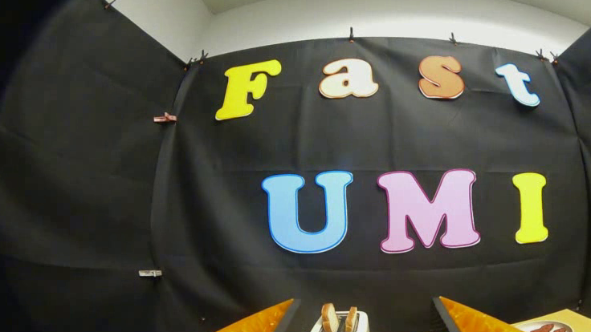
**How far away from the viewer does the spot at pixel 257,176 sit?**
About 91.8 cm

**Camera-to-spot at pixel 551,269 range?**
About 54.9 cm

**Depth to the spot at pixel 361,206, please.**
About 80.0 cm

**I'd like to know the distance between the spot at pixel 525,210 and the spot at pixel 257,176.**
About 98.1 cm

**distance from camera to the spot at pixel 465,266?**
About 65.2 cm

